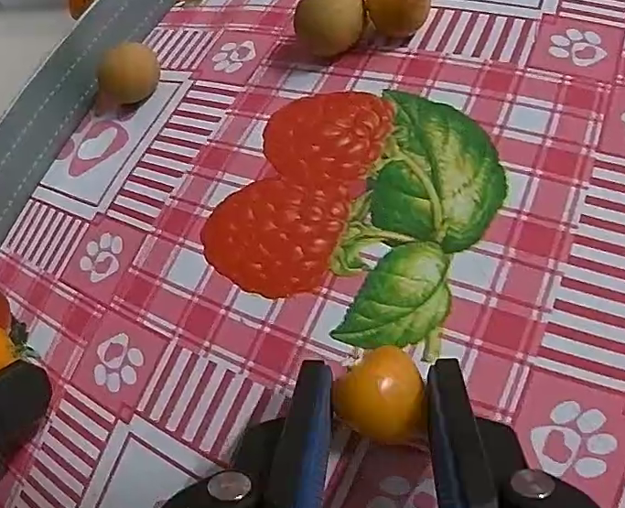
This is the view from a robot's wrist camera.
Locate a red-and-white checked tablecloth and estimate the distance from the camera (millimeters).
column 574, row 180, 143 mm
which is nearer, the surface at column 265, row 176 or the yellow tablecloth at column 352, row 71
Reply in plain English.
I can't find the yellow tablecloth in this picture.
